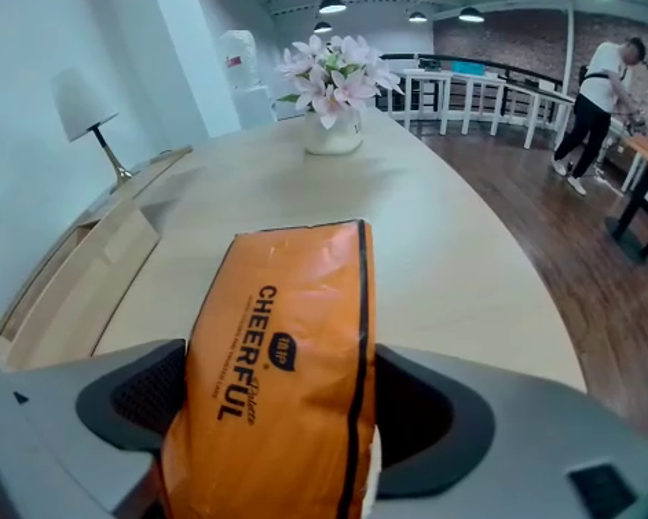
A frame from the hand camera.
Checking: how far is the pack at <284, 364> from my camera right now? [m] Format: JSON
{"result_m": 0.093}
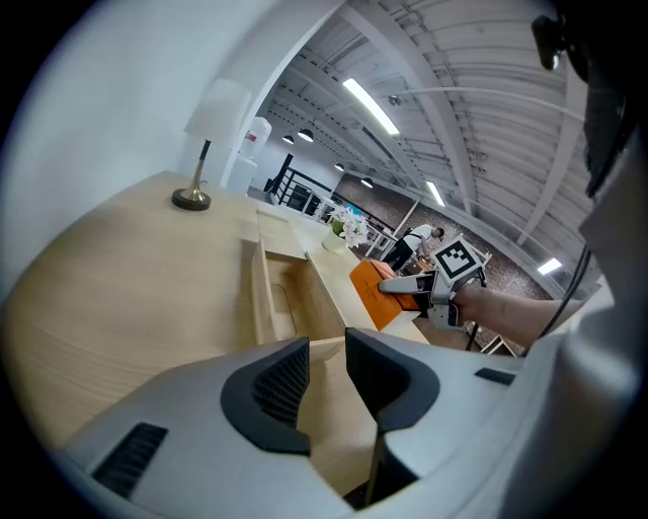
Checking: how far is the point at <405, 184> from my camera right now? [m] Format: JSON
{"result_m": 4.826}
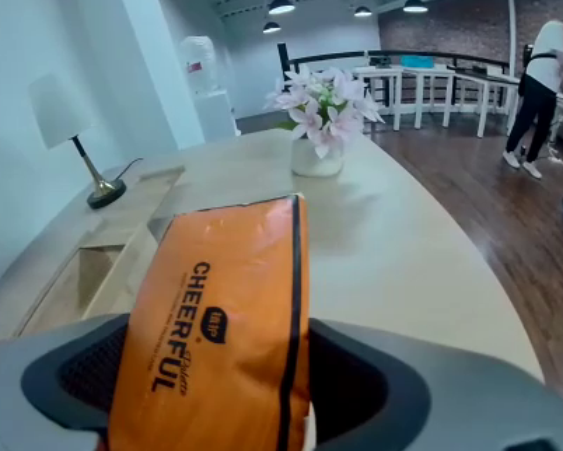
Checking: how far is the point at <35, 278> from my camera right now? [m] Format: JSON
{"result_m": 0.264}
